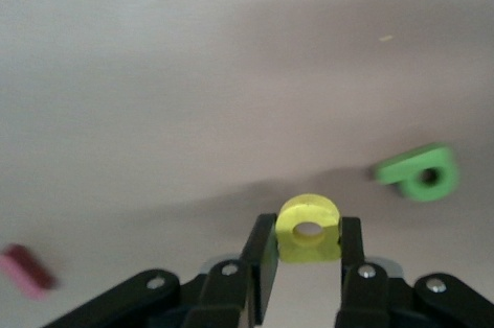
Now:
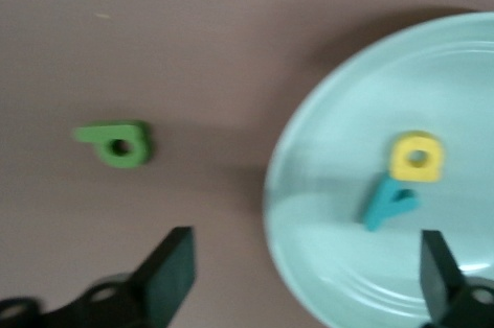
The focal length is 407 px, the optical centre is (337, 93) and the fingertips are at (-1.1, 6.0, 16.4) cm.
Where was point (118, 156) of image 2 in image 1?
[429, 188]
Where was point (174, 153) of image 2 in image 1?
[481, 167]
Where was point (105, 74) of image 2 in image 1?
[398, 101]
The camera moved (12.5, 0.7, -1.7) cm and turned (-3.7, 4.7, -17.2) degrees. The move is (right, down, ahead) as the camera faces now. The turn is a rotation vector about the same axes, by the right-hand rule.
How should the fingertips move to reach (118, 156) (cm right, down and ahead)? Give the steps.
Same point in image 1: (429, 188)
Lens distortion: small
With the camera's turn undone = (429, 188) rotated by (3.7, -4.7, 17.2) degrees = (367, 177)
Shift in x = 367 - 118 = 249 px
Pixels from centre = 367 - 337 = 30 px
Depth = (focal length × move right - pixels from centre × move ahead) / shift = (407 × 12.5 - 30 × (-1.7)) / 249 = (5087.5 - (-51)) / 249 = 5138.5 / 249 = 20.6 cm
Right of the camera = (x - centre x) × depth / focal length = (118 - 337) × 20.6 / 407 = -11.1 cm
Down from the camera = (y - centre y) × depth / focal length = (156 - 93) × 20.6 / 407 = 3.2 cm
Offset = (right, down, depth) - fingertips = (-11.1, 3.2, 20.6) - (-1.1, 6.0, 16.4) = (-10.0, -2.8, 4.2) cm
Between the fingers? no
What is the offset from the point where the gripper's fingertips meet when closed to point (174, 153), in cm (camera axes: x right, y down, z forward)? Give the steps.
Same point in image 1: (481, 167)
Lens distortion: small
With the camera's turn undone = (481, 167) rotated by (3.7, -4.7, 17.2) degrees = (420, 172)
Shift in x = 420 - 174 = 246 px
Pixels from centre = 420 - 337 = 83 px
Depth = (focal length × move right - pixels from centre × move ahead) / shift = (407 × 12.5 - 83 × (-1.7)) / 246 = (5087.5 - (-141.1)) / 246 = 5228.6 / 246 = 21.3 cm
Right of the camera = (x - centre x) × depth / focal length = (174 - 337) × 21.3 / 407 = -8.5 cm
Down from the camera = (y - centre y) × depth / focal length = (153 - 93) × 21.3 / 407 = 3.1 cm
Offset = (right, down, depth) - fingertips = (-8.5, 3.1, 21.3) - (-1.1, 6.0, 16.4) = (-7.4, -2.9, 4.9) cm
Between the fingers? no
